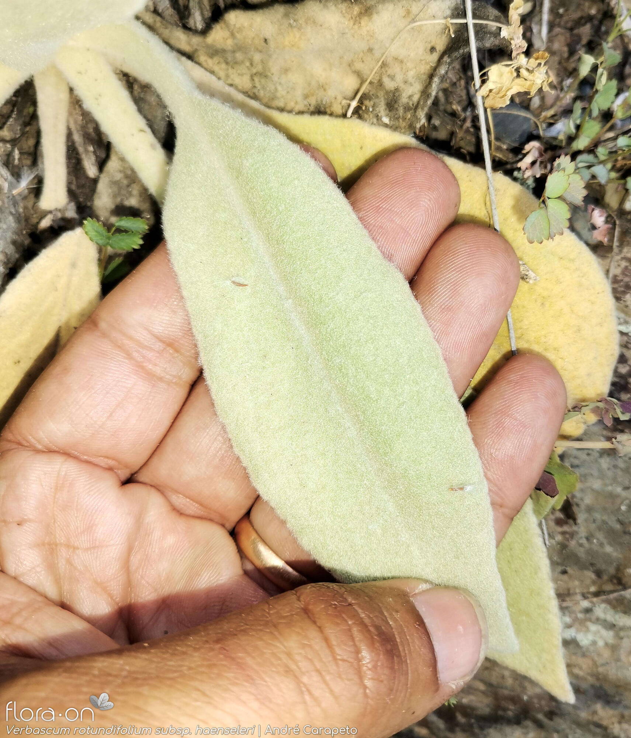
the green leaflet seen at (x=318, y=353) width across - 40 millimeters
the green leaflet seen at (x=318, y=353) estimated length - 131 millimeters
